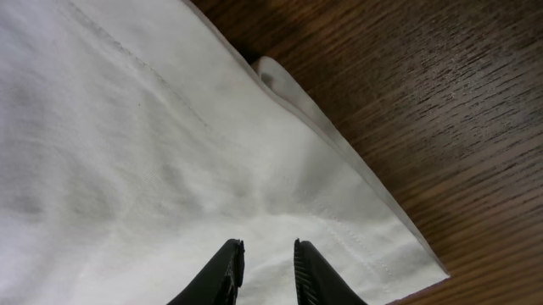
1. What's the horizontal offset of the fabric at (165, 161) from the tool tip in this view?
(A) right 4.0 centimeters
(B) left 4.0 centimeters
B
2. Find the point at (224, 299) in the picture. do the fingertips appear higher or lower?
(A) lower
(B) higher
B
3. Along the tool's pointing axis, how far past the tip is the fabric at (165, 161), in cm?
2.3 centimeters
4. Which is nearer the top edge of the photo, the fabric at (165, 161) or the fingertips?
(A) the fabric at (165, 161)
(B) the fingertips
A
